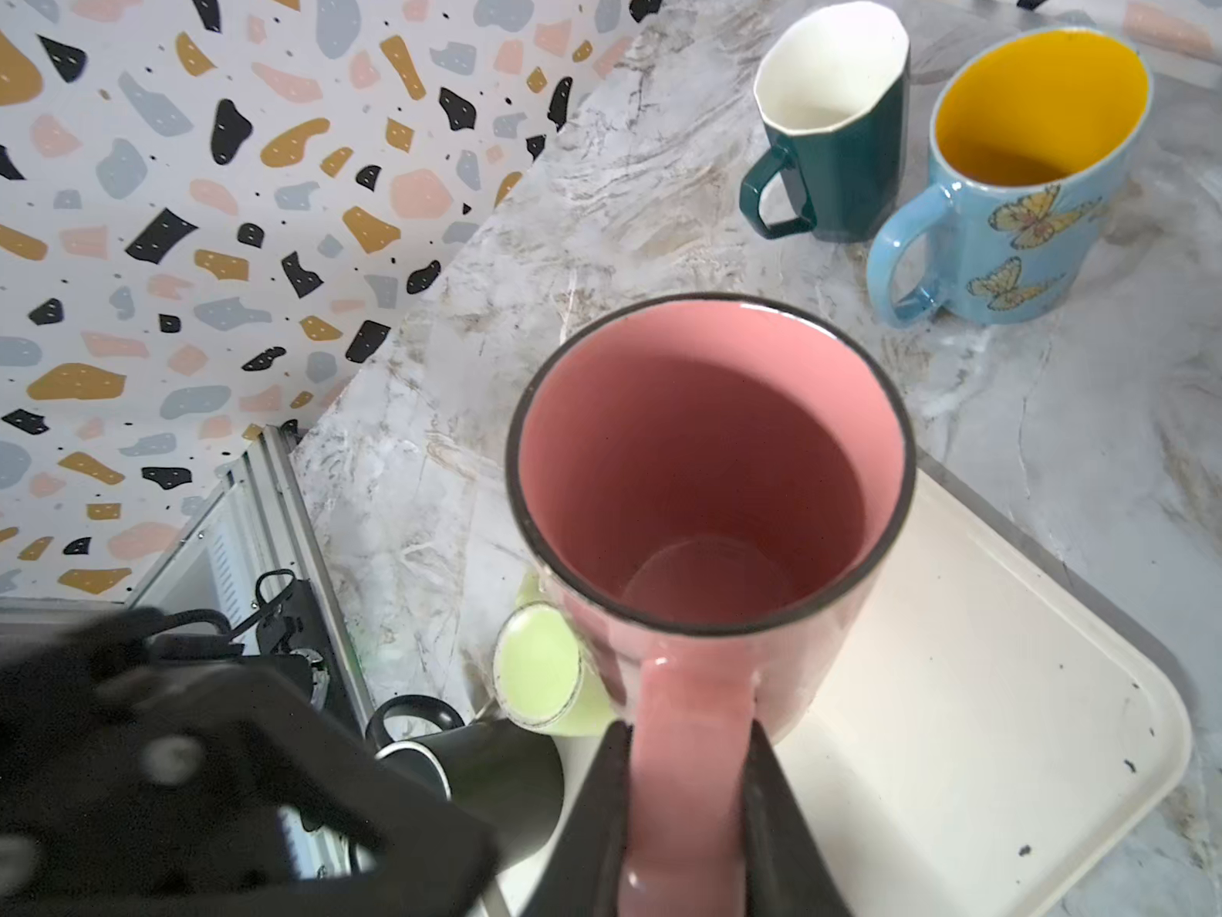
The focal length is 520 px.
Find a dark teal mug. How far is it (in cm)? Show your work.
Location: (831, 74)
Endpoints: (760, 114), (903, 129)
Span in pixels = sqrt((903 - 760)^2 + (129 - 114)^2) = 144 px
Real span ≈ 8.1 cm
Distance from the camera = focal length * real span / span in pixels = 520 * 8.1 / 144 = 29.2 cm
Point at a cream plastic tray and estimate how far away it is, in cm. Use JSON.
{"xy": [985, 746], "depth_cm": 26.6}
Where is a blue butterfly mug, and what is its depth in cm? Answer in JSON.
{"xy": [1042, 109], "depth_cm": 26.1}
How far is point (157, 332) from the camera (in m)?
0.51
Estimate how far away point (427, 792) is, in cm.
8.6
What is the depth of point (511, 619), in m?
0.28
